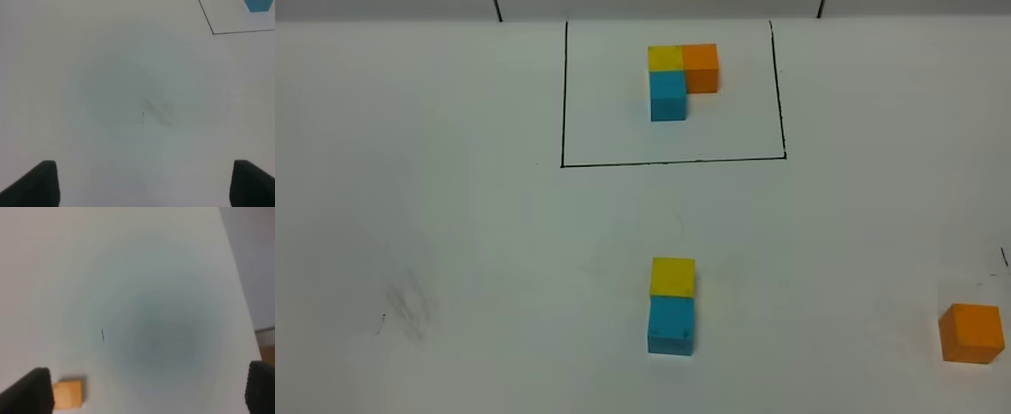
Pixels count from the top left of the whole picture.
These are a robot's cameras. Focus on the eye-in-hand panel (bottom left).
Query: distance from fingertips to the orange cube seen at 67,394? (in centimeters) Roughly is fine. Reply in plain English.
Result: The gap is 30cm.
